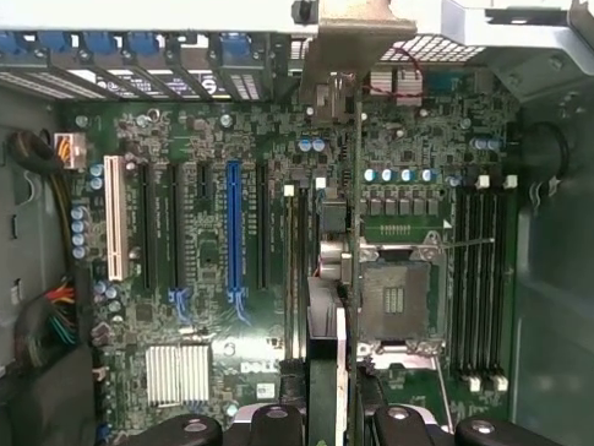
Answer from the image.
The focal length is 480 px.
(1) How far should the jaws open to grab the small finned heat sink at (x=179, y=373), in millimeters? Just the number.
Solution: 45
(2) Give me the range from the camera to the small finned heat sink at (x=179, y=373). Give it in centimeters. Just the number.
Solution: 35.0
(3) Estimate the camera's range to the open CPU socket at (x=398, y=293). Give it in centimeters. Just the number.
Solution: 35.3
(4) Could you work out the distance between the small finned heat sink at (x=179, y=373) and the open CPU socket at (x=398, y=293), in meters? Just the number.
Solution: 0.170
